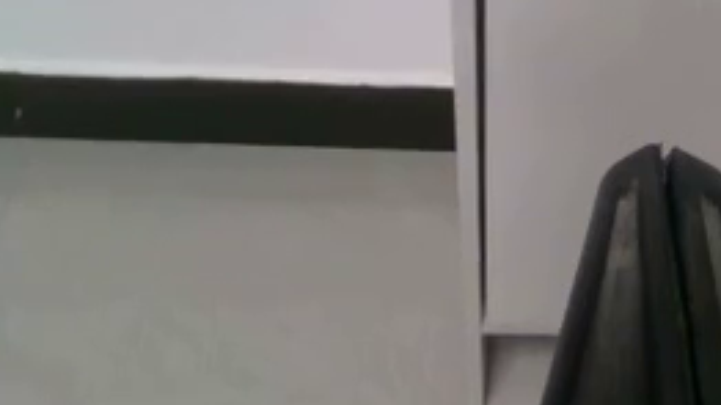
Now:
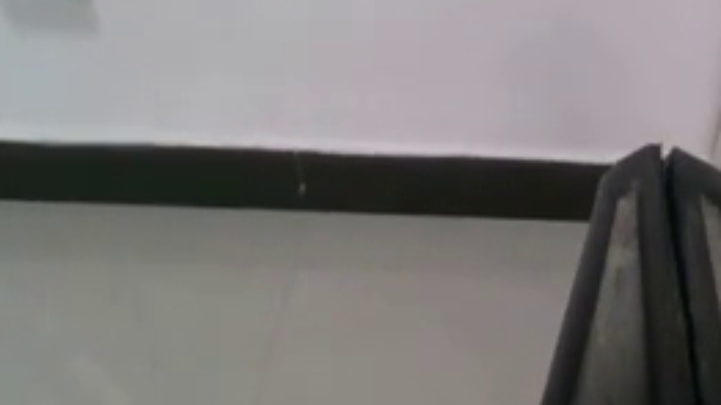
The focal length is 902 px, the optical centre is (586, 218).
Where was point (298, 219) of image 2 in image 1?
[9, 144]
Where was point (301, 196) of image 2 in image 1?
[8, 119]
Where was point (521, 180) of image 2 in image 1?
[257, 101]
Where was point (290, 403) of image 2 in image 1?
out of view
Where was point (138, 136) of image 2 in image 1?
out of view
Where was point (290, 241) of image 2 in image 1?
out of view
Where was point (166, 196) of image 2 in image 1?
out of view
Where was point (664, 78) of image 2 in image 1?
out of view
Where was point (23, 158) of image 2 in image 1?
out of view
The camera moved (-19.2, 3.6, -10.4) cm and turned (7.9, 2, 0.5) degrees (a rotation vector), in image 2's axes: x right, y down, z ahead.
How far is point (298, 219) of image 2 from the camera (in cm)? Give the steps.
Match in image 1: (9, 144)
Lens distortion: small
With the camera's turn undone = (9, 144) rotated by (-7.9, -2, -0.5) degrees = (-36, 274)
Parallax in x = -36 - 298 = -334 px
Pixels from centre = -36 - 586 = -622 px
Depth = (focal length * move right - pixels from centre * move ahead) / parallax = (902 * (-19.2) - (-622) * (-10.4)) / (-334) = (-17318.4 - 6468.8) / (-334) = -23787.2 / (-334) = 71.2 cm
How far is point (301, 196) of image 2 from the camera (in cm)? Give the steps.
Match in image 1: (8, 119)
Lens distortion: small
With the camera's turn undone = (8, 119) rotated by (-7.9, -2, -0.5) degrees = (-35, 248)
Parallax in x = -35 - 301 = -336 px
Pixels from centre = -35 - 586 = -621 px
Depth = (focal length * move right - pixels from centre * move ahead) / parallax = (902 * (-19.2) - (-621) * (-10.4)) / (-336) = (-17318.4 - 6458.4) / (-336) = -23776.8 / (-336) = 70.8 cm
